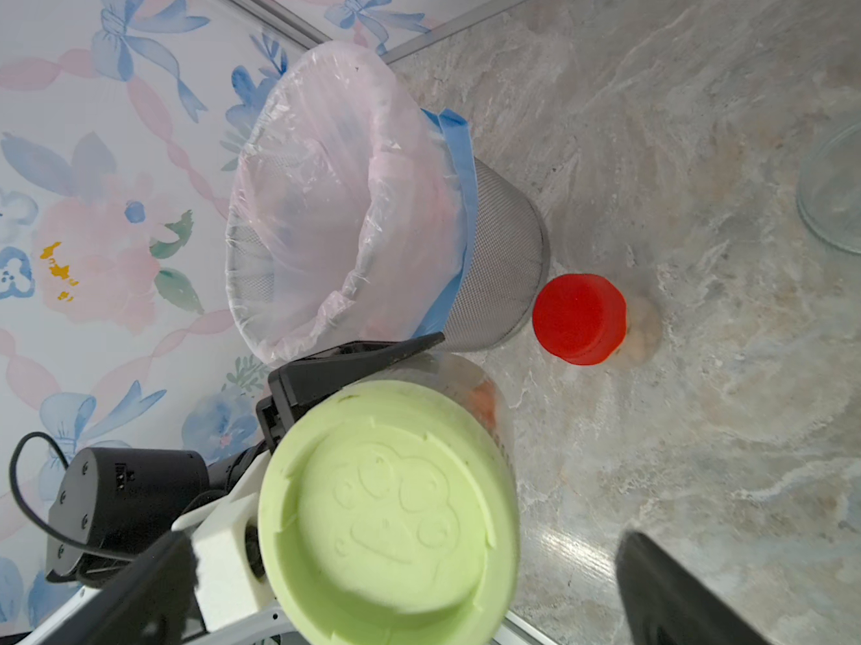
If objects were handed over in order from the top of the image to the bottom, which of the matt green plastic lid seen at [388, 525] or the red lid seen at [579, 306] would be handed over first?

The red lid

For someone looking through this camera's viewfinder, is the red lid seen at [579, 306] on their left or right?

Right

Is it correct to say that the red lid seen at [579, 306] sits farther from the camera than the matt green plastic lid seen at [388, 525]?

Yes

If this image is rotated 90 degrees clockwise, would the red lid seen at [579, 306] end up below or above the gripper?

Below

